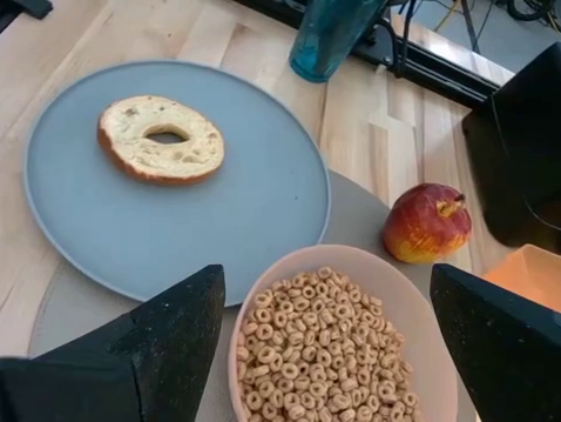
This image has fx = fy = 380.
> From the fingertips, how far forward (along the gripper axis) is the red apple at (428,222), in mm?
Something like 223 mm.
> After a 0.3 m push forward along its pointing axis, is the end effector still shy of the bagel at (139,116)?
no
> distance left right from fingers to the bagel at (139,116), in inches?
Estimate: 6.0 in left.
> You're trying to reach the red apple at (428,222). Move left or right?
right
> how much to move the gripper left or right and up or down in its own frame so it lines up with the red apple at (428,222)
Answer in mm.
You'd move 109 mm right and 73 mm down.
